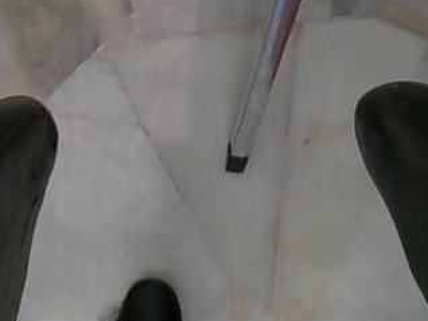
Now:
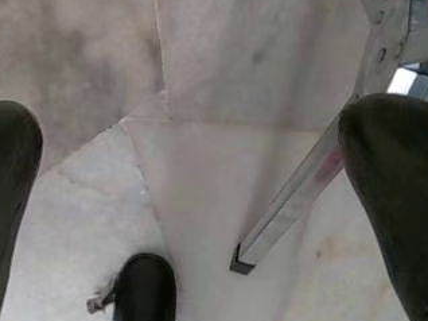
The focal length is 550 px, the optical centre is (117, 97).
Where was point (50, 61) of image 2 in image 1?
[21, 6]
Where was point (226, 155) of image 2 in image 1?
[203, 63]
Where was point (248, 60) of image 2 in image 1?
out of view
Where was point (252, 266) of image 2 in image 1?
[245, 159]
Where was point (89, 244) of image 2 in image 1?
[86, 172]
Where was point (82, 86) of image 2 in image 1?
[56, 24]
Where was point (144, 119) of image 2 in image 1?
[120, 43]
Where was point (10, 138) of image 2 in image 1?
on the gripper
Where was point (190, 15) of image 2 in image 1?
out of view
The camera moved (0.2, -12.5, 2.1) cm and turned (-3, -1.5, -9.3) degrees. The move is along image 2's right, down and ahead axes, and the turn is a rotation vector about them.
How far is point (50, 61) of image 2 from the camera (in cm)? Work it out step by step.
In image 1: (21, 6)
Lens distortion: small
Corrected for the turn = (21, 6) rotated by (3, 1.5, 9.3) degrees = (53, -37)
Shift in y = -37 - 61 = -98 px
Pixels from centre = -37 - 97 = -134 px
Depth = (focal length · move down - pixels from centre · move ahead) / shift = (550 · (-12.5) - (-134) · 2.1) / (-98) = (-6875 - (-281.4)) / (-98) = -6593.6 / (-98) = 67.3 cm
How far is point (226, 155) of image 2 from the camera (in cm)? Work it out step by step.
In image 1: (203, 63)
Lens distortion: small
Corrected for the turn = (203, 63) rotated by (3, 1.5, 9.3) degrees = (225, 50)
Shift in y = 50 - 155 = -105 px
Pixels from centre = 50 - 97 = -47 px
Depth = (focal length · move down - pixels from centre · move ahead) / shift = (550 · (-12.5) - (-47) · 2.1) / (-105) = (-6875 - (-98.7)) / (-105) = -6776.3 / (-105) = 64.5 cm
